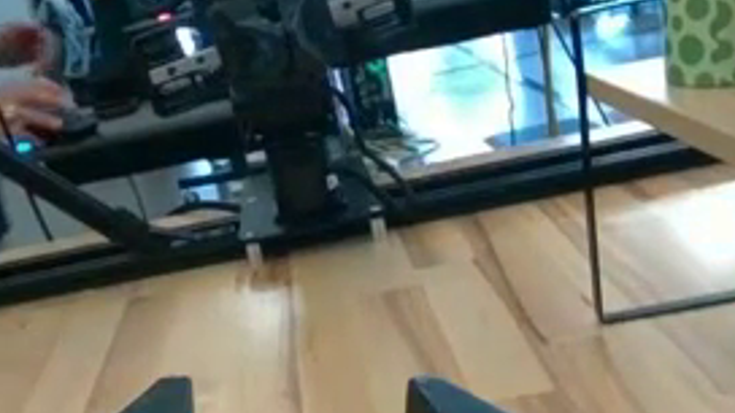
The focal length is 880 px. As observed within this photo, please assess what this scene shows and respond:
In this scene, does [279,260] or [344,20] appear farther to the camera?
[279,260]

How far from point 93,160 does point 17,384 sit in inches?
22.78

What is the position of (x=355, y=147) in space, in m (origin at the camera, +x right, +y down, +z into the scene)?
(-0.014, -0.052, 0.791)

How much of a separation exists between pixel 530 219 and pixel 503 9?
483 millimetres

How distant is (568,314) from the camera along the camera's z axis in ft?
1.83

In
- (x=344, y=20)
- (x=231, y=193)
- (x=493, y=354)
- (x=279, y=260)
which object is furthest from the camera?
(x=231, y=193)

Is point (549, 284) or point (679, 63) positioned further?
point (549, 284)

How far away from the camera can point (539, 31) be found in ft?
4.01

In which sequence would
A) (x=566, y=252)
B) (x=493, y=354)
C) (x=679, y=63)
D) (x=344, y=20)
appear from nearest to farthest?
(x=679, y=63) → (x=493, y=354) → (x=344, y=20) → (x=566, y=252)

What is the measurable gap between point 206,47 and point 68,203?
229 mm

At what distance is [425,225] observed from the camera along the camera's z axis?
0.76 metres

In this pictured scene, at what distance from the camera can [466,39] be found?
1.14 meters

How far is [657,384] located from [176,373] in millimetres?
286

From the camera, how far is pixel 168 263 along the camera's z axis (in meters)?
0.75

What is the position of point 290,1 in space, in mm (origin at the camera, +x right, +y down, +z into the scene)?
(-51, -129, 565)

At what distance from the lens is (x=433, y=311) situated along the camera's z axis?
0.59 metres

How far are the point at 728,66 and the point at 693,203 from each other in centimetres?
31.7

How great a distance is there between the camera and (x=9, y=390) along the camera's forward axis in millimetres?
576

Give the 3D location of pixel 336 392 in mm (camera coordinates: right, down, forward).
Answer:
(-19, 108, 506)

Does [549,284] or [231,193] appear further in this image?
[231,193]

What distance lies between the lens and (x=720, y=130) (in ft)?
1.15

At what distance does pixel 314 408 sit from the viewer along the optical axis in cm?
49.3

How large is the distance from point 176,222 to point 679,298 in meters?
0.49
